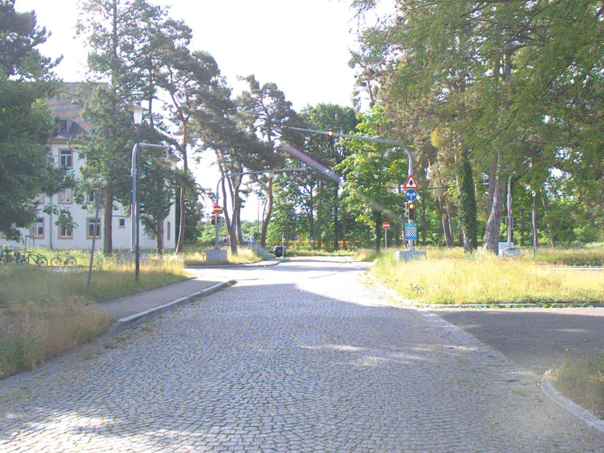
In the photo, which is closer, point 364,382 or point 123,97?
point 364,382

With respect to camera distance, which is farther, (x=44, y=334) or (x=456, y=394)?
(x=44, y=334)

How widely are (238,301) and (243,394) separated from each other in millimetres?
12634

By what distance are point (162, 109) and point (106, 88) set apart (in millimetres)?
4130

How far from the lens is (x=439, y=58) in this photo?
7637 millimetres

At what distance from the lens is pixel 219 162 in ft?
185

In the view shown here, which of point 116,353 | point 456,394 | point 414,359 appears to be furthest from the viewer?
point 116,353

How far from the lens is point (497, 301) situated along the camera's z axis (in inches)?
725

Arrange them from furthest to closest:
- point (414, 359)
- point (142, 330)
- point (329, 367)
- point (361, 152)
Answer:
point (361, 152) > point (142, 330) > point (414, 359) > point (329, 367)

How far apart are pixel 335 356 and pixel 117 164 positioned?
4369 cm

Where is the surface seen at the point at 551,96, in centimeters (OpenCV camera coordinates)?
(307, -152, 883)

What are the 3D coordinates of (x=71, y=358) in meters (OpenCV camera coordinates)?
(-3.40, 1.87, 10.97)

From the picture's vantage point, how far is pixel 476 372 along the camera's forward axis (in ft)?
29.1

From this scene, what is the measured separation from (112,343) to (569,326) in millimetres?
8029

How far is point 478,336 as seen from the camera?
12.2m

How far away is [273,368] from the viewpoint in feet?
28.9

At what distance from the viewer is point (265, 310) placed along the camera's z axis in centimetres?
1688

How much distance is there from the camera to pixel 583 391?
7.13 meters

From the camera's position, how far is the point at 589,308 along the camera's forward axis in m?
16.9

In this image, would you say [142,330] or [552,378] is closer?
[552,378]

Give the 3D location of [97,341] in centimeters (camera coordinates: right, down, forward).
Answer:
(-336, 181, 1225)

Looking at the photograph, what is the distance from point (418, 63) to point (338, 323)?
5.98 metres

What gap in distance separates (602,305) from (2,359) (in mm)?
14338
